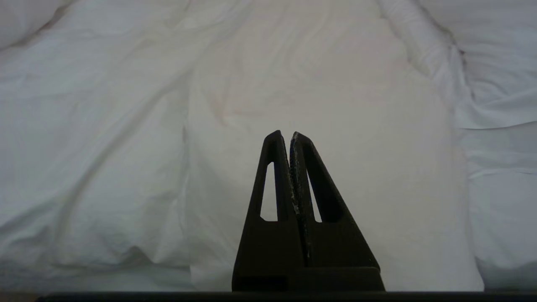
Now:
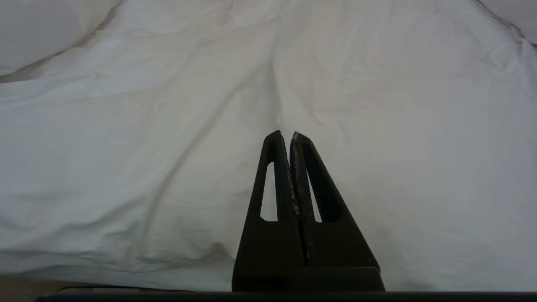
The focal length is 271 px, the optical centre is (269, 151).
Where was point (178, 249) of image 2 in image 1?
[95, 254]
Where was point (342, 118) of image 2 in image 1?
[250, 122]
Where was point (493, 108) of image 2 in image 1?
[407, 111]
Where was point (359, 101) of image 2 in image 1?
[272, 104]
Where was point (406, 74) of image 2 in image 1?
[327, 78]
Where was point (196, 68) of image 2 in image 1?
[127, 71]
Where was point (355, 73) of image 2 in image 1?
[276, 76]
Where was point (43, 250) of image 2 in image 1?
out of view
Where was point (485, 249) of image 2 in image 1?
[380, 250]
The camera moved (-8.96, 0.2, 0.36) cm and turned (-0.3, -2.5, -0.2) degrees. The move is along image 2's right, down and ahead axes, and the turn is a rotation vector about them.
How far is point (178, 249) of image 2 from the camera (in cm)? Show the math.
Match in image 1: (95, 254)
Lens distortion: small
Without the rotation = (95, 254) rotated by (0.3, 2.5, 0.2) degrees = (111, 249)
Disparity in x = 111 - 178 = -67 px
Pixels from centre = 111 - 269 = -158 px
Depth = (focal length * move right - pixels from centre * move ahead) / disparity = (271 * (-8.96) - (-158) * 0.36) / (-67) = (-2428.16 - (-56.88)) / (-67) = -2371.28 / (-67) = 35.4 cm
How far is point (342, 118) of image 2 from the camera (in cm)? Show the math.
Match in image 1: (250, 122)
Lens distortion: small
Without the rotation = (250, 122) rotated by (0.3, 2.5, 0.2) degrees = (262, 121)
Disparity in x = 262 - 342 = -80 px
Pixels from centre = 262 - 269 = -7 px
Depth = (focal length * move right - pixels from centre * move ahead) / disparity = (271 * (-8.96) - (-7) * 0.36) / (-80) = (-2428.16 - (-2.52)) / (-80) = -2425.64 / (-80) = 30.3 cm
